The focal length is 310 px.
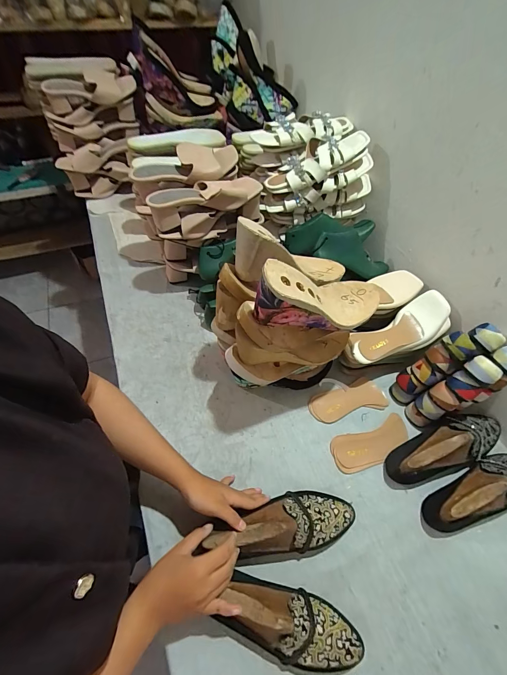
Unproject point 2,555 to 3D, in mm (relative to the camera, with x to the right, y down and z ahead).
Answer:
(-143, 124, 177)

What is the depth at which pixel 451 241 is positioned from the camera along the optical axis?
24.48 inches

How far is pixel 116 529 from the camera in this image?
262 millimetres

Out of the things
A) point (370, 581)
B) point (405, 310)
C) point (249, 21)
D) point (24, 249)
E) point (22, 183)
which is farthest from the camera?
point (24, 249)

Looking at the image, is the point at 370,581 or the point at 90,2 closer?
the point at 370,581

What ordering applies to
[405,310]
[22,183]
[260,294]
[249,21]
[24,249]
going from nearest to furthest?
[260,294]
[405,310]
[249,21]
[22,183]
[24,249]

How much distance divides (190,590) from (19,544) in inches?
10.42

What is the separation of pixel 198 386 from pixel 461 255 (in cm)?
58.6

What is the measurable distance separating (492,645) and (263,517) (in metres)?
0.374

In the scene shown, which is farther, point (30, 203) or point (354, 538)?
point (30, 203)

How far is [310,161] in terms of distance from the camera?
26.76 inches

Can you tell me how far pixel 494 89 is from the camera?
18.73 inches

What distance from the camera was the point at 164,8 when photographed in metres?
0.957

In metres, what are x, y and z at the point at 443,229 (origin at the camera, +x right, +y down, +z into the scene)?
(0.392, -0.224, 0.642)

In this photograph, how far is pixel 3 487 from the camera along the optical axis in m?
0.191

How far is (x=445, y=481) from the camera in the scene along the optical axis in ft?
1.871

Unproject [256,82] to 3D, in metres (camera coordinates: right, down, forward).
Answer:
(0.008, -0.700, 0.854)

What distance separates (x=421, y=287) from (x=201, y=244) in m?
0.490

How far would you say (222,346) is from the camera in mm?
623

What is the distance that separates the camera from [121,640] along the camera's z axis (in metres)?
0.338

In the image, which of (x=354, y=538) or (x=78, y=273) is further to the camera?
(x=78, y=273)

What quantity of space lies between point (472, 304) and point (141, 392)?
2.233 ft

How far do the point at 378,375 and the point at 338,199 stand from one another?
0.428 metres
